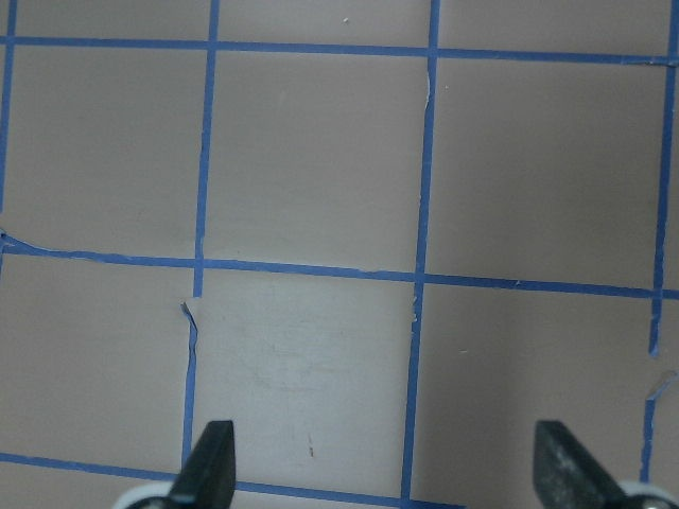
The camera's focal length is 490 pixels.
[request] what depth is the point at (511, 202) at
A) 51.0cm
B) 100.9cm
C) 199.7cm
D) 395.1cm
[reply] A)
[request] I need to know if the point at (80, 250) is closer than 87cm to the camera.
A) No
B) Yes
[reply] B)
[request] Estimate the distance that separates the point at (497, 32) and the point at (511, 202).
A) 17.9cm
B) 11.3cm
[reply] A)
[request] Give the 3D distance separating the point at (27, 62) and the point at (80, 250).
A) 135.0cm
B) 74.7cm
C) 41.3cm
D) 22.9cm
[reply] D)
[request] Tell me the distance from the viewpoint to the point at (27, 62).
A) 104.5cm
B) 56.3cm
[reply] B)
